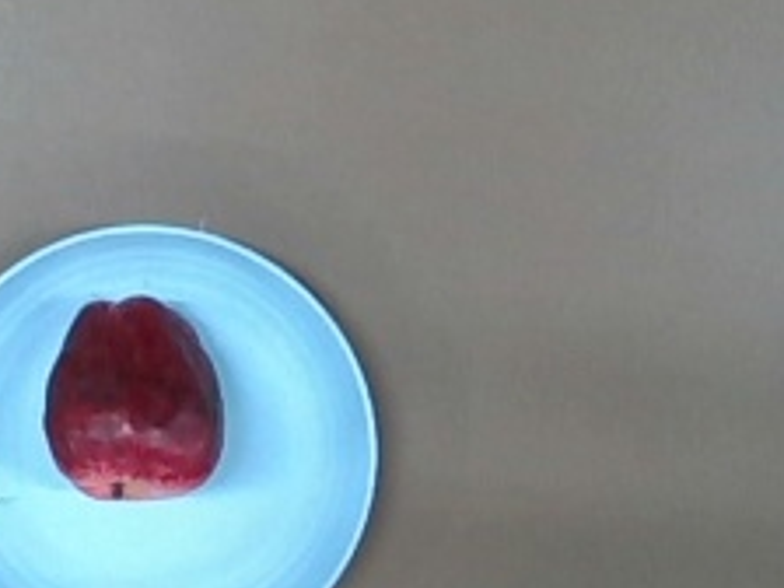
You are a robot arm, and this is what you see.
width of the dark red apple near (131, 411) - 7 centimetres
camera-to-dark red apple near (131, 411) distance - 54 centimetres
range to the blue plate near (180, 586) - 61 centimetres
